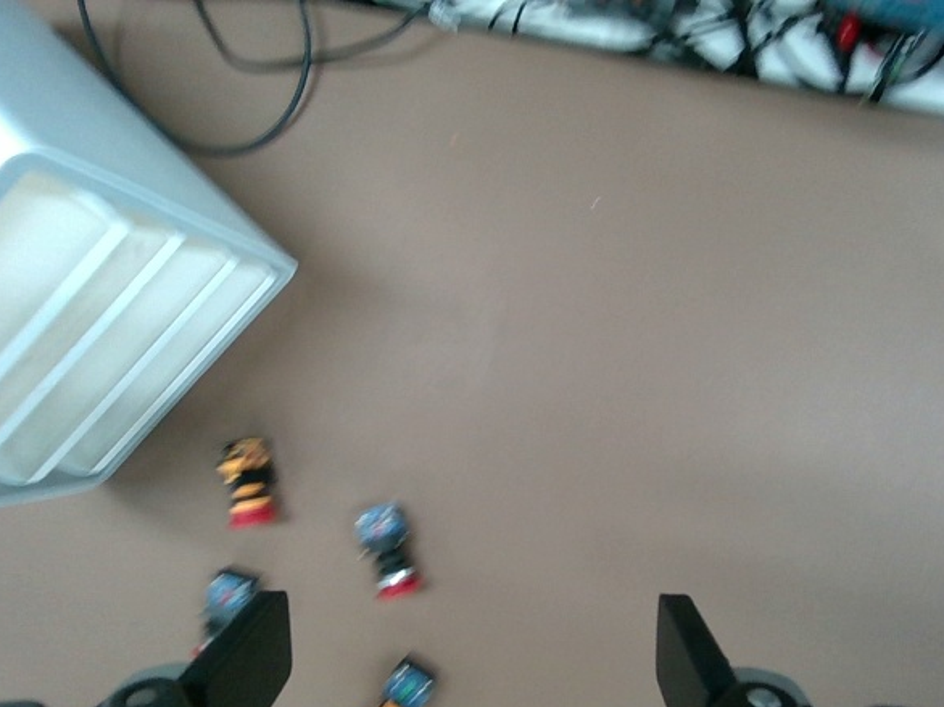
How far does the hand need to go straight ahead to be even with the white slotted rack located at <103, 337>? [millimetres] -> 285 mm
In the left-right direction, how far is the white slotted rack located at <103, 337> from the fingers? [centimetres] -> left by 28.2 cm
